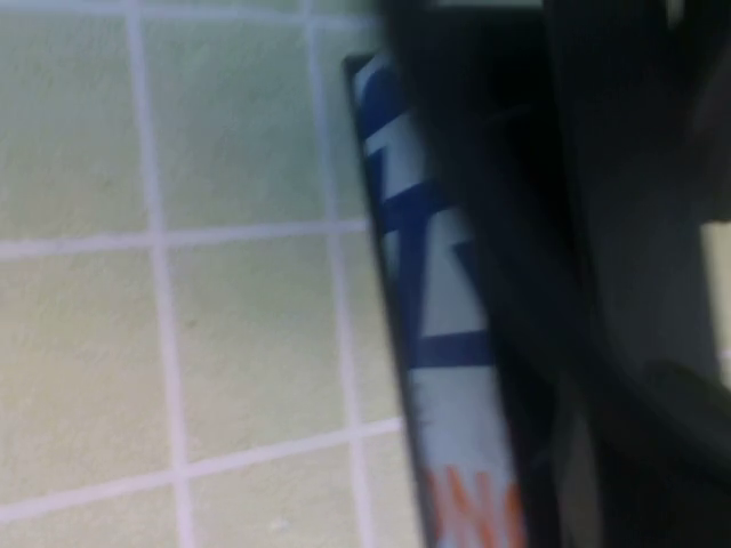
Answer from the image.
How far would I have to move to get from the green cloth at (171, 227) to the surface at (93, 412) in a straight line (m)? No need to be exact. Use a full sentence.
A straight line from the green cloth at (171, 227) to the surface at (93, 412) would be 0.04 meters long.
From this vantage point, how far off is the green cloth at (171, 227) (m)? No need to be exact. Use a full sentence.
From where the picture was taken, the green cloth at (171, 227) is about 0.15 meters away.
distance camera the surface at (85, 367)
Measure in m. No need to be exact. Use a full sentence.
Seen from the camera, the surface at (85, 367) lies at a depth of 0.14 meters.
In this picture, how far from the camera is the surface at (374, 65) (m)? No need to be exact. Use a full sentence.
Relative to the camera, the surface at (374, 65) sits at a depth of 0.16 meters.
